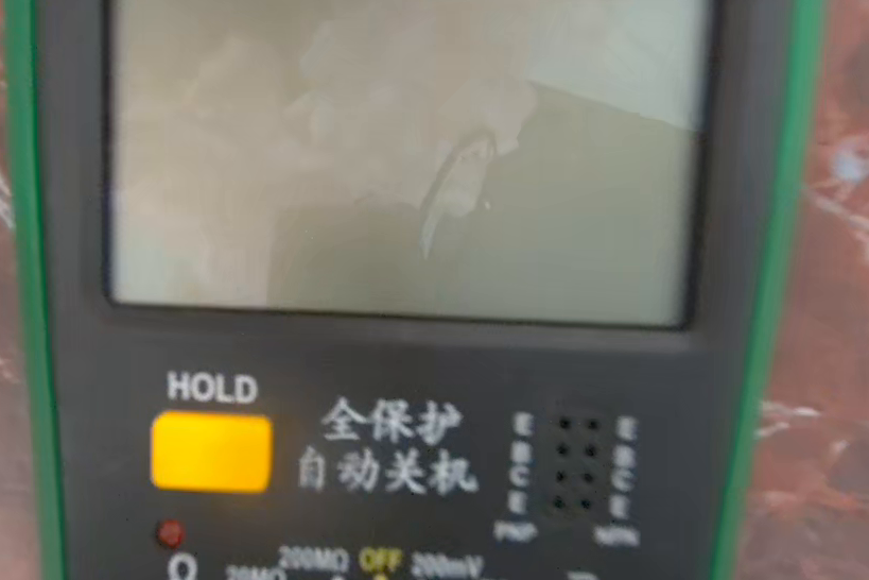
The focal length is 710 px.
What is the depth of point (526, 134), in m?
0.07
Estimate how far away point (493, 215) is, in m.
0.07
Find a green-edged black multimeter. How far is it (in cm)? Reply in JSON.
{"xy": [407, 136], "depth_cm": 7.5}
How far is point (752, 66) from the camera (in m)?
0.07
